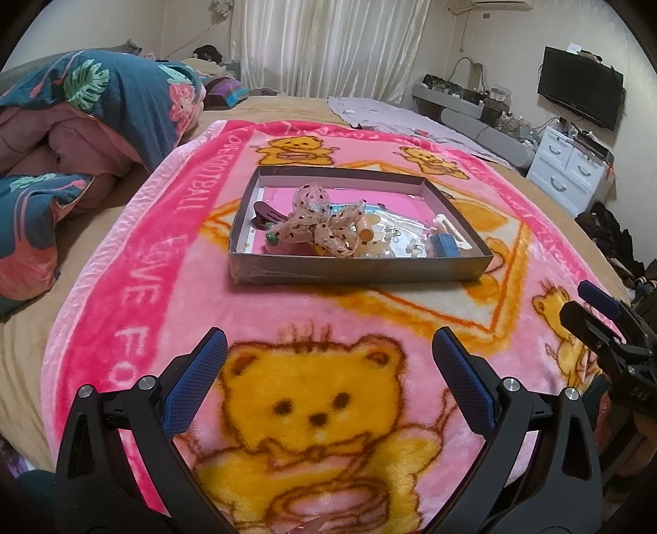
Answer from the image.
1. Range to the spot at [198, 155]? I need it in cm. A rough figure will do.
47 cm
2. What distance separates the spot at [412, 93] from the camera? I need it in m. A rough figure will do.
2.46 m
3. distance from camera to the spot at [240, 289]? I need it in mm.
237 mm
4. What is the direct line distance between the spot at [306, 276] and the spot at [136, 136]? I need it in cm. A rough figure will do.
41 cm
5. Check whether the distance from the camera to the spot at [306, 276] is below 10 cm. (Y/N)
N
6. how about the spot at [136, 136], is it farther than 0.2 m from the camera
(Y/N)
Y
